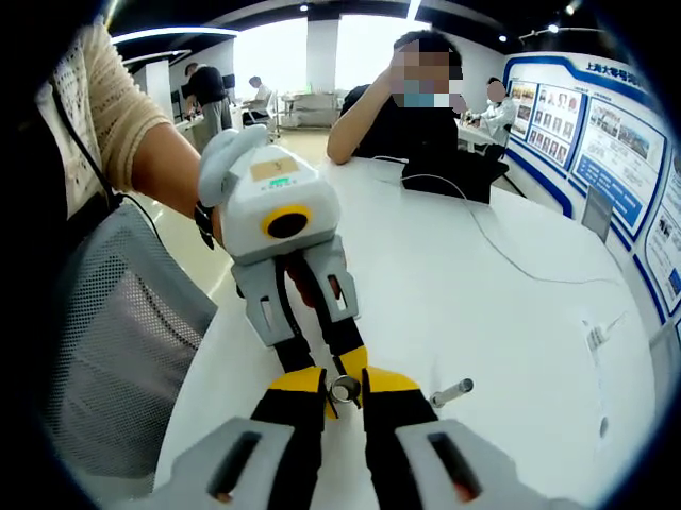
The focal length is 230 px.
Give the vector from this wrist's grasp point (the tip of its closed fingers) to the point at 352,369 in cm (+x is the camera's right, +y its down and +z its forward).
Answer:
(0.2, 1.1, 1.7)

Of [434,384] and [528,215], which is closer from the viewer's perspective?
[434,384]

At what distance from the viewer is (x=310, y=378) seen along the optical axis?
0.308 feet

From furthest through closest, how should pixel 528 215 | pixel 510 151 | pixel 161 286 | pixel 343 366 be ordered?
pixel 510 151 → pixel 528 215 → pixel 161 286 → pixel 343 366

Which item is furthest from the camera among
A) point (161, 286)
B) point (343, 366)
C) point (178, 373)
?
point (178, 373)

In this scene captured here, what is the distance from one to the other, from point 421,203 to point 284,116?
15.091ft

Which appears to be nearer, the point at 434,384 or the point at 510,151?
the point at 434,384

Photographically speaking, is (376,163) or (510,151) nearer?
(376,163)

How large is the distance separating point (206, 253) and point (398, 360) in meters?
1.604

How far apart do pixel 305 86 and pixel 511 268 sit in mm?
4593

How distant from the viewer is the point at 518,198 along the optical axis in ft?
1.725

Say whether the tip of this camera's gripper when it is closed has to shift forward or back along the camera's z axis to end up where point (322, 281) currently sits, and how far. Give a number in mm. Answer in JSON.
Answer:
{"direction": "forward", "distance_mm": 25}

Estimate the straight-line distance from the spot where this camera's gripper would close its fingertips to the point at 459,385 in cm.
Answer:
8.9

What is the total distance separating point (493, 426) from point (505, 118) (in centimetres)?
243.1

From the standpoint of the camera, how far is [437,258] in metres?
0.310

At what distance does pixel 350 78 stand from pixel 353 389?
4.516m

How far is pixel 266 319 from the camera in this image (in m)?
0.140

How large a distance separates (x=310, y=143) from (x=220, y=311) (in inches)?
140.59

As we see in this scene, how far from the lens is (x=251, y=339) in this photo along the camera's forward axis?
0.694 feet

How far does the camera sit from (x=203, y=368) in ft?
0.593

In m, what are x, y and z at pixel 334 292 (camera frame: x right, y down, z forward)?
(-0.007, 0.020, 0.153)

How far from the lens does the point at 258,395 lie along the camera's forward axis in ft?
0.558

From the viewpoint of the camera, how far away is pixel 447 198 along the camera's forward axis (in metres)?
0.454

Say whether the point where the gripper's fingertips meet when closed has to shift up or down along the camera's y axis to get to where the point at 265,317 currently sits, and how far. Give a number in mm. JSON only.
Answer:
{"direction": "up", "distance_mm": 26}

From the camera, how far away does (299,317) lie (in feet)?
0.774

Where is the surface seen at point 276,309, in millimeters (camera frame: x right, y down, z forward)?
(-45, 31, 143)

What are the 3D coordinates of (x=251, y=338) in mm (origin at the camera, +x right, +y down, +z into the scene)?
(-97, 80, 213)
